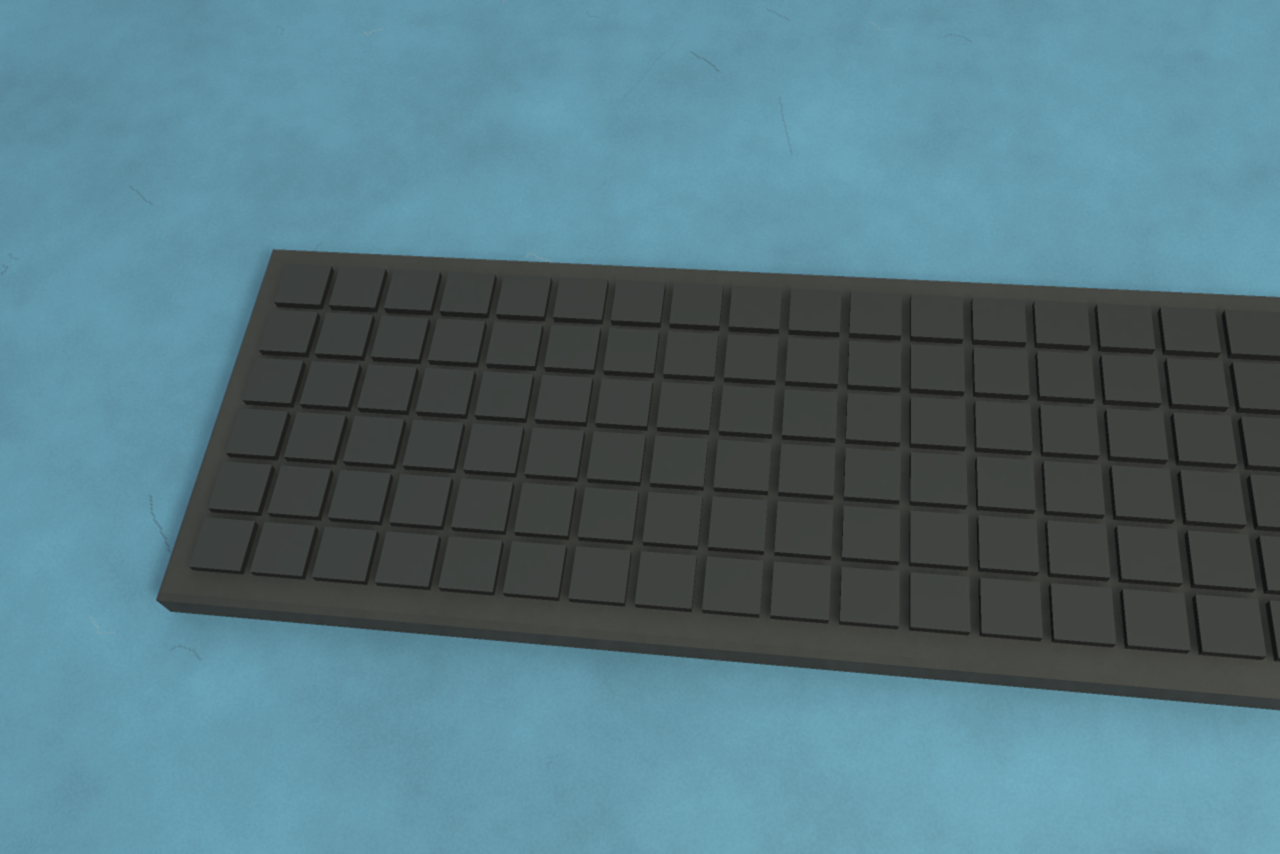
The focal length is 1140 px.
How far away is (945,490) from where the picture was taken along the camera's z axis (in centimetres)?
33.1

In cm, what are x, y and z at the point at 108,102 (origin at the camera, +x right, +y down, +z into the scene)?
(-21.3, -13.0, 45.9)

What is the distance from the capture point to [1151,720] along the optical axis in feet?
1.02

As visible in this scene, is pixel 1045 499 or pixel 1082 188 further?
pixel 1082 188

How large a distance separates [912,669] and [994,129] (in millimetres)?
210

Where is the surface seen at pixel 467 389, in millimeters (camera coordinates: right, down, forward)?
(-54, -12, 360)

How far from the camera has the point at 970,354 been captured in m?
0.36

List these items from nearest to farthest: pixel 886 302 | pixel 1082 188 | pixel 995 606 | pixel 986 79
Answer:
pixel 995 606
pixel 886 302
pixel 1082 188
pixel 986 79

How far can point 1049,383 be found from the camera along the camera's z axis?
346 millimetres

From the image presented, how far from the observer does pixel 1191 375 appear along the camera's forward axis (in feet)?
1.13

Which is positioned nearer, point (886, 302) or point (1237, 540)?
point (1237, 540)

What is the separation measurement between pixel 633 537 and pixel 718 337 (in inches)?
2.89

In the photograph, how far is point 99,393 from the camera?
0.39m

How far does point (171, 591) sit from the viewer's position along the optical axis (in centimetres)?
33.8

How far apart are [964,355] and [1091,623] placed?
9.1 centimetres

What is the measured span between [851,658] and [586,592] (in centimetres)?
7.6

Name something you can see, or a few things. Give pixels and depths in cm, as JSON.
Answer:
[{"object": "keyboard", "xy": [755, 471], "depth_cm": 33.9}]

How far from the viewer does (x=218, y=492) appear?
0.35m
